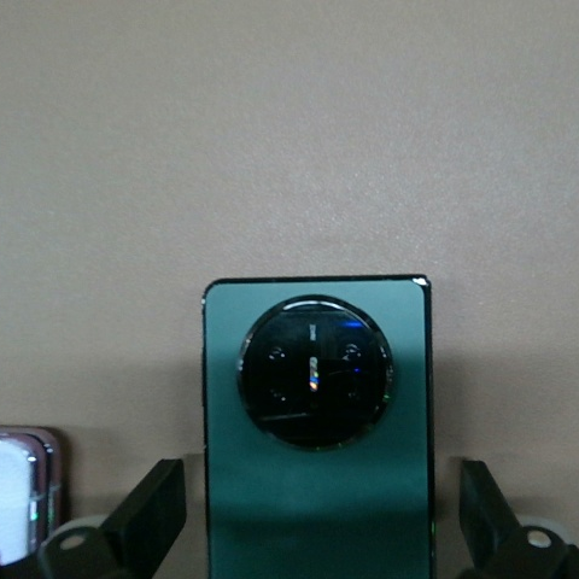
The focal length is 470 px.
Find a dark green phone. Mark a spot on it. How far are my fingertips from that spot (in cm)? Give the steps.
Where the fingertips would meet: pixel (323, 471), depth ~ 16.4 cm
Dark green phone: pixel (320, 493), depth ~ 13.5 cm
Forward = object depth - fingertip depth = 13.5 - 16.4 = -2.9 cm
Right of the fingertips ~ 0.1 cm
Down from the fingertips ~ -0.5 cm
Straight-line distance = sqrt(forward**2 + right**2 + down**2) = sqrt((-2.9)**2 + 0.1**2 + (-0.5)**2) = 2.9 cm
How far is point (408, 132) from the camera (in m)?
0.151
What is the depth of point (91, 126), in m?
0.154
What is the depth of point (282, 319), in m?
0.131
